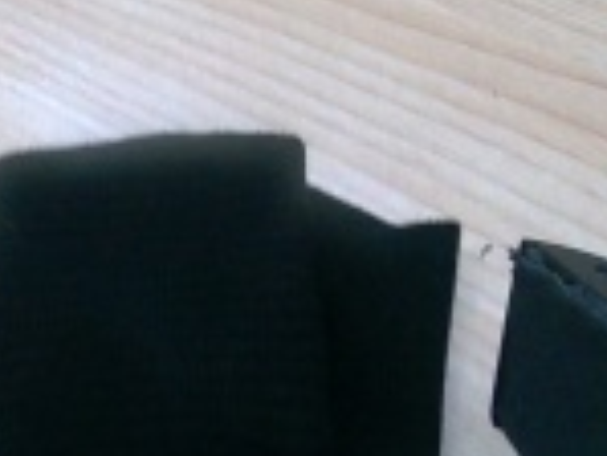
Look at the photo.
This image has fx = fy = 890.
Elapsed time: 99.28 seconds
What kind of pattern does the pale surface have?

It has light wood-grain streaks running diagonally across it.

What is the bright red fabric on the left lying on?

The fabric on the left is black or very dark, not bright red, and it lies on a pale wood-grain surface.

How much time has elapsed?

99.28 seconds

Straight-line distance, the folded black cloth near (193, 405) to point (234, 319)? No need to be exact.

Approximately 2 cm.

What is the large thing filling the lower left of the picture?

It looks like a piece of dark, folded fabric.

